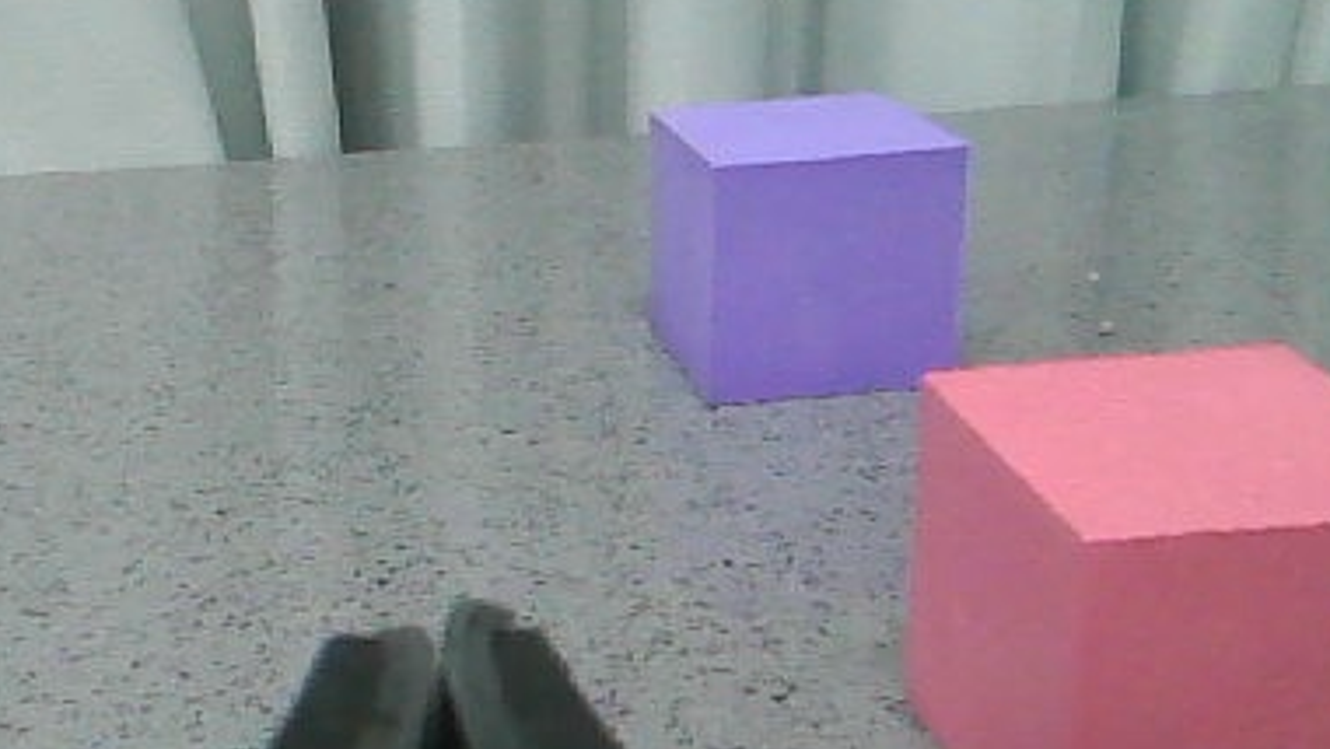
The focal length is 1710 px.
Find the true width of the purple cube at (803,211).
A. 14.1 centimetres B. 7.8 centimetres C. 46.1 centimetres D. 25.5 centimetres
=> B
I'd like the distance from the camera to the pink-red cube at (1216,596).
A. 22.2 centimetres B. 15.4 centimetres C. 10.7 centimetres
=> A
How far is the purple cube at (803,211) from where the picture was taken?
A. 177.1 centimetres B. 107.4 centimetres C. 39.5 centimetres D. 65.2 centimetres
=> C
